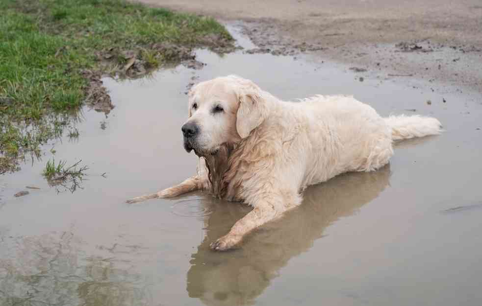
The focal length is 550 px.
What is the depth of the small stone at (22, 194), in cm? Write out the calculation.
Opposite edges: (14, 195), (29, 191)
Real size ≈ 15.5 cm
Size in the image = √((29 - 14)² + (195 - 191)²) = 16 px
Distance from the camera = focal length · real size / size in the image = 550 · 15.5 / 16 = 532.8 cm
